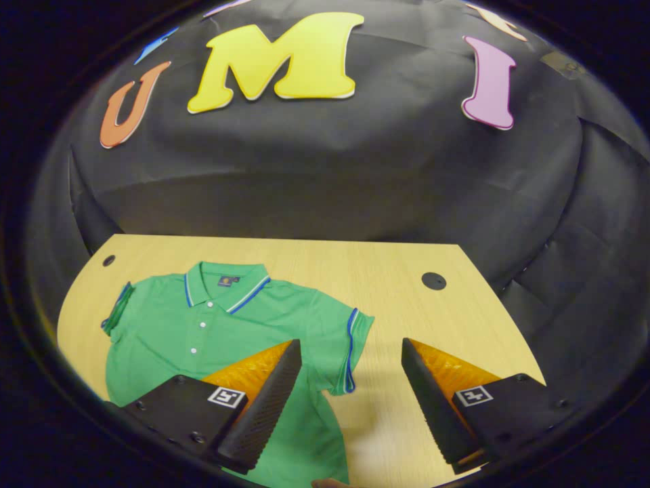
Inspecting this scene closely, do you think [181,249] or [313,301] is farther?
[181,249]

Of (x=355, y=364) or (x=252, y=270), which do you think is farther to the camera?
(x=252, y=270)

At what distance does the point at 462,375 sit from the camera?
7.5 centimetres

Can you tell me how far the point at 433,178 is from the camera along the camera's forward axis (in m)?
0.40

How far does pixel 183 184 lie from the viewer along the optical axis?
416mm

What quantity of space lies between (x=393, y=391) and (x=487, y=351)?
16.9 cm

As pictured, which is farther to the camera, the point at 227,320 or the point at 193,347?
the point at 227,320

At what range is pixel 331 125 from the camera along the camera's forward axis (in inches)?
13.47

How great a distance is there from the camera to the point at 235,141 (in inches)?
14.26

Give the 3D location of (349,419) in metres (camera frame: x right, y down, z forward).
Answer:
(0.022, 0.216, 0.168)

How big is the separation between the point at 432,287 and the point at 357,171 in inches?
11.08

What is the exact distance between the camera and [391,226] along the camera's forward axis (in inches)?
18.86

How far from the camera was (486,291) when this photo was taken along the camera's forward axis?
351mm

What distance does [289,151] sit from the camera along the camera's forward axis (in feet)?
1.22

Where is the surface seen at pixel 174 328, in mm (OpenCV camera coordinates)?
(-239, 138, 261)

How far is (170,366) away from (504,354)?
0.50 m

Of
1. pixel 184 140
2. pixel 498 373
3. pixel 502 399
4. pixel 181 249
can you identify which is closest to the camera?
pixel 502 399

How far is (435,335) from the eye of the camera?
0.28m

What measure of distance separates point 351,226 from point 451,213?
0.24 meters

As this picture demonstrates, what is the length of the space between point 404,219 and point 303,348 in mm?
363

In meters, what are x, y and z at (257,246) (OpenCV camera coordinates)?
(-0.149, 0.003, 0.477)

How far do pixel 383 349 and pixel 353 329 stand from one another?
0.05 metres

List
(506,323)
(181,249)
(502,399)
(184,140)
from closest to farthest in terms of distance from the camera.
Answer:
1. (502,399)
2. (506,323)
3. (184,140)
4. (181,249)
